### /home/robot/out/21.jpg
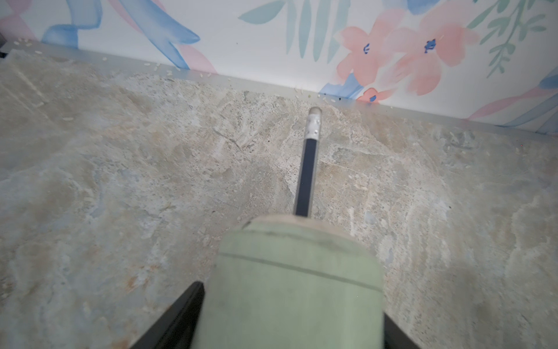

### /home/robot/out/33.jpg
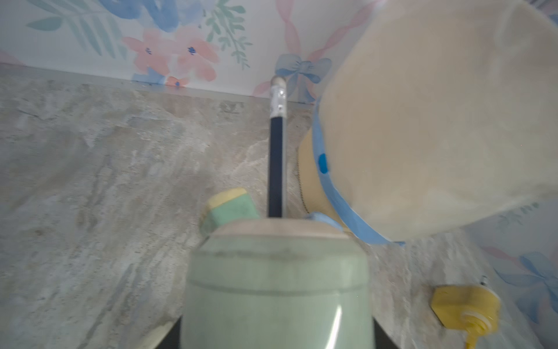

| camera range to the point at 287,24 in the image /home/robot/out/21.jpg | 19.0 centimeters. |
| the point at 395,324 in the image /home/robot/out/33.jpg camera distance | 32.9 centimeters. |
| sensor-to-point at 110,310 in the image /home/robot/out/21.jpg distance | 10.7 centimeters. |
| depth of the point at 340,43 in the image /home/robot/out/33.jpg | 42.2 centimeters. |
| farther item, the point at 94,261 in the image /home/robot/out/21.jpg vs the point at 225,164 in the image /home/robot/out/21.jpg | The point at 225,164 in the image /home/robot/out/21.jpg. |
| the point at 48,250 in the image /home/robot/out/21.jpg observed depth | 11.3 centimeters. |
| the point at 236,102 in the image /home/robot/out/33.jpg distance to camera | 40.7 centimeters. |
